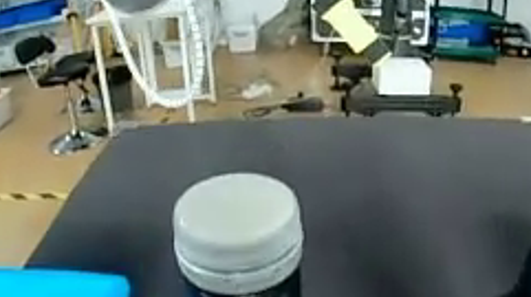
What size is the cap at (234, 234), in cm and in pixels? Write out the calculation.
True size ≈ 3.8 cm
Edges: (175, 234), (302, 234)
Size in pixels = 302 - 175 = 127 px
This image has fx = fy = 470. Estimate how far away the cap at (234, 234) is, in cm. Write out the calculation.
Distance from the camera = focal length * true size / size in pixels = 470 * 3.8 / 127 = 14.1 cm
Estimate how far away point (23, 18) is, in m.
3.41
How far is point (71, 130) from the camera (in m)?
2.43
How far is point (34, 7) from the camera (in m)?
3.41
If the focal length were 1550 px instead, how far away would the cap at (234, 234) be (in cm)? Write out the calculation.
Distance from the camera = focal length * true size / size in pixels = 1550 * 3.8 / 127 = 46.4 cm
